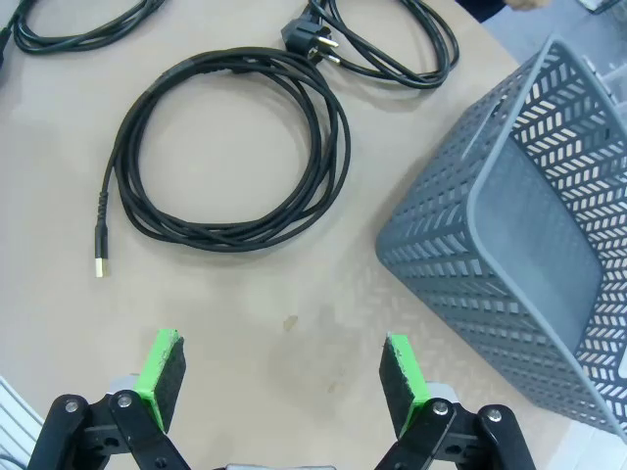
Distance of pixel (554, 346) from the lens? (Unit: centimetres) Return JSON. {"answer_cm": 16.5}
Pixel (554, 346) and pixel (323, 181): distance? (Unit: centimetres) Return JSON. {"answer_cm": 19.6}
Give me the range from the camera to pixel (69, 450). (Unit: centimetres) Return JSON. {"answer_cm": 6.6}
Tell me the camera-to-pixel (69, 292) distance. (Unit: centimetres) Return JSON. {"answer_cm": 21.1}
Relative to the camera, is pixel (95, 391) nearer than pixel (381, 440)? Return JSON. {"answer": true}
